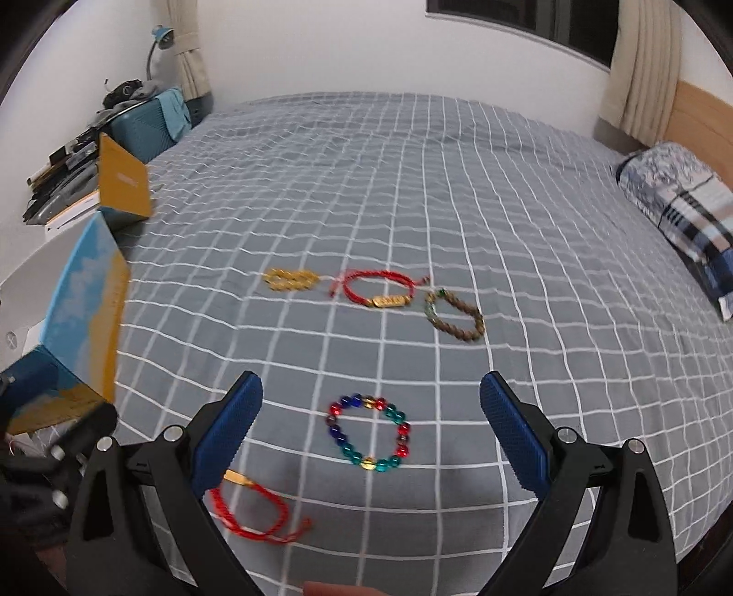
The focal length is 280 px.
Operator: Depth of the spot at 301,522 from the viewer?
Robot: 5.7 inches
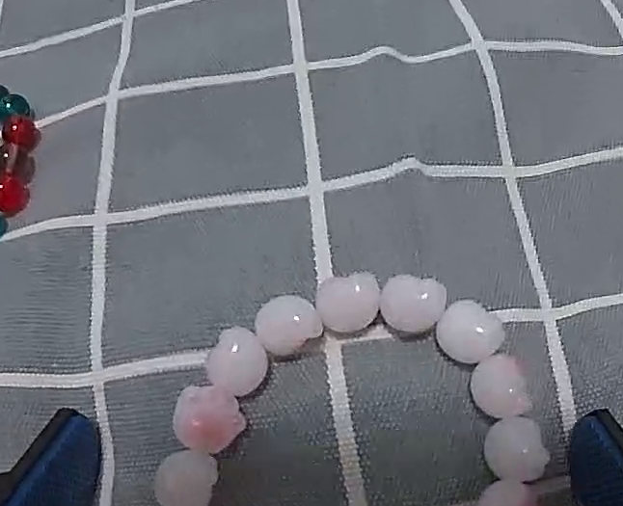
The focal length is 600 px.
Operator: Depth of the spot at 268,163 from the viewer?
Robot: 5.2 inches
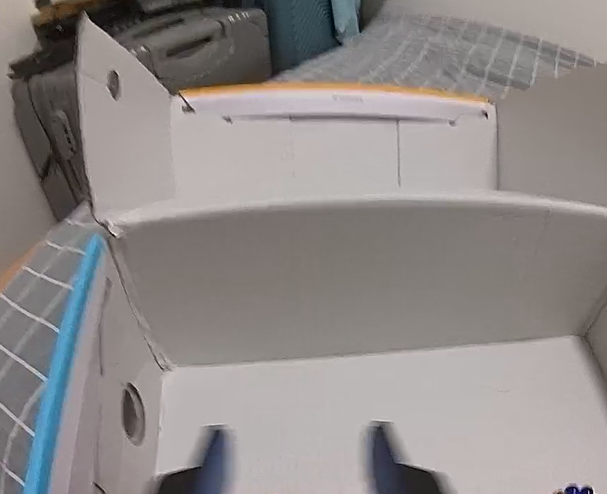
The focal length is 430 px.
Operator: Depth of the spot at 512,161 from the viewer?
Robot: 16.3 inches
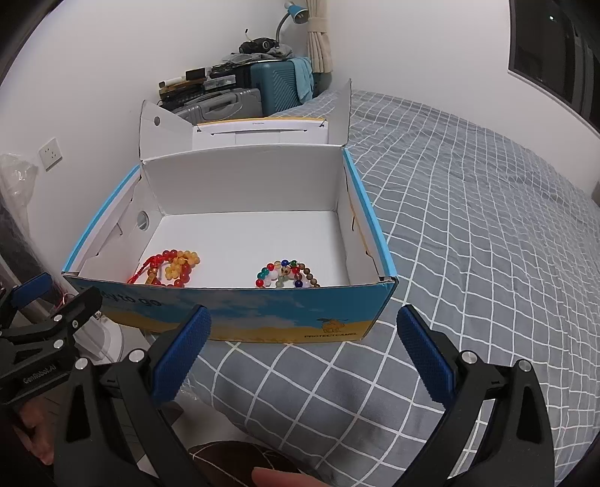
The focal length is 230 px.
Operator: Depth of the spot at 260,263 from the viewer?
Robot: 12.1 inches
